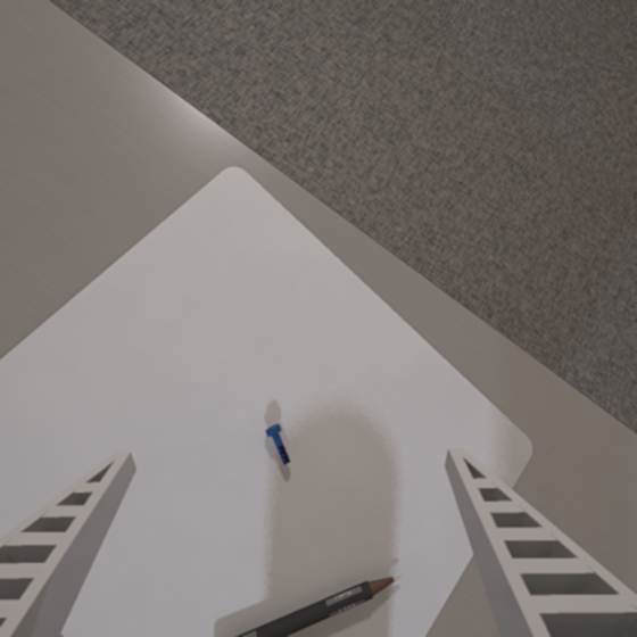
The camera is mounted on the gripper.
From the bolt @ (278, 441), how far is the spot at pixel (256, 205)?
A: 33 cm B: 22 cm C: 15 cm

C

In this picture, how far from the camera is the spot at pixel (605, 413)?
A: 29 cm B: 15 cm C: 4 cm D: 8 cm

A

Report the depth value at the spot at pixel (199, 507).
A: 10 cm B: 5 cm C: 2 cm D: 21 cm

D

Could you tell me how far apart the spot at pixel (581, 529) and the pen @ (321, 610) really are?
A: 5 cm B: 12 cm C: 20 cm D: 7 cm

C

Depth to the pen @ (321, 610), please.
A: 21 cm B: 38 cm

A

